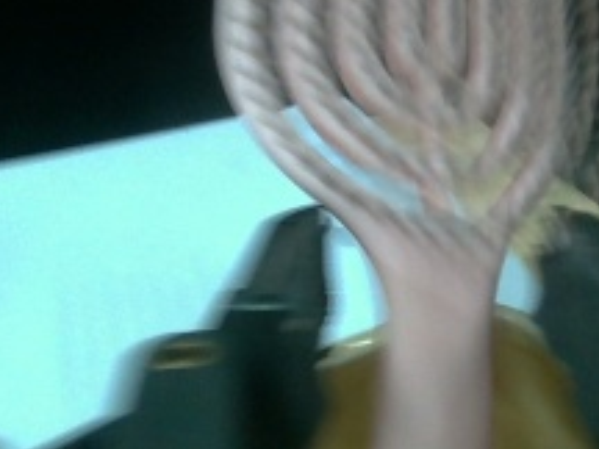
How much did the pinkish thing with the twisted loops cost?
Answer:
I can't tell its price from the photo.
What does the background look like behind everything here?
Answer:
There is a bright, pale blue-white surface with a black area beyond its edge.
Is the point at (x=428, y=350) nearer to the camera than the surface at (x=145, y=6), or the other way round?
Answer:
the point at (x=428, y=350)
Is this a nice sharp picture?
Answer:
No, it is quite blurry, and the twisted strands look smeared.
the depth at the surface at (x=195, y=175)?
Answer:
15 inches
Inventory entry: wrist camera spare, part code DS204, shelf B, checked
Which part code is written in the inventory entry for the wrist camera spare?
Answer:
The part code in the entry is DS204.
